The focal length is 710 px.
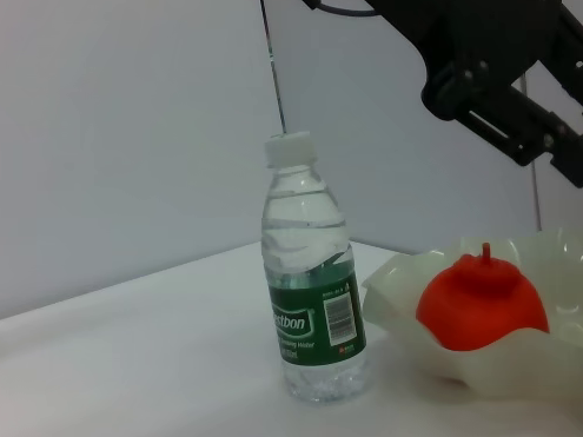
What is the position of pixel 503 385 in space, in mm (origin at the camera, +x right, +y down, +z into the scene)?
(123, 97, 426)

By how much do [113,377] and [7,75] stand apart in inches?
14.81

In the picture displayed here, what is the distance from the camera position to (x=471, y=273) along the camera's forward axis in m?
0.472

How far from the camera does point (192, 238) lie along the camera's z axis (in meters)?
0.883

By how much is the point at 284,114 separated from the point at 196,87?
120mm

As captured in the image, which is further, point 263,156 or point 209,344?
point 263,156

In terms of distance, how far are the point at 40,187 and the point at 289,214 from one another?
1.448ft

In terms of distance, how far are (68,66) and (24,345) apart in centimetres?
30.9

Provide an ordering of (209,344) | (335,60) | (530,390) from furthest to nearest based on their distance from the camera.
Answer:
(335,60) > (209,344) > (530,390)

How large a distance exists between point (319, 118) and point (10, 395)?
0.453 metres

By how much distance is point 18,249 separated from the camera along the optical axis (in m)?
0.793

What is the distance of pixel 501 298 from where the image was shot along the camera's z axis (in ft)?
1.512

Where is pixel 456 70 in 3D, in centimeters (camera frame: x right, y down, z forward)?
(7.4, -6.7, 32.3)

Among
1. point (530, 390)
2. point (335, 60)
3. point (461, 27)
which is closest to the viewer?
point (461, 27)

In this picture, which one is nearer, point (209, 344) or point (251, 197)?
point (209, 344)

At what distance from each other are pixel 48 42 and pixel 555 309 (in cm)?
57.8

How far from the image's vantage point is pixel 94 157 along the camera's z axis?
815 mm

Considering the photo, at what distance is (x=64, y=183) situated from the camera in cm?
80.4

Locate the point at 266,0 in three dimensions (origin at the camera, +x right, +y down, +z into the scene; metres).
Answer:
(-0.030, -0.266, 0.867)

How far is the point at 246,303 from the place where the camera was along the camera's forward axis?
69.7cm

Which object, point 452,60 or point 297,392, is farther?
point 297,392

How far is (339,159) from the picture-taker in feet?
2.708

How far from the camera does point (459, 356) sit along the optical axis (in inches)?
16.10
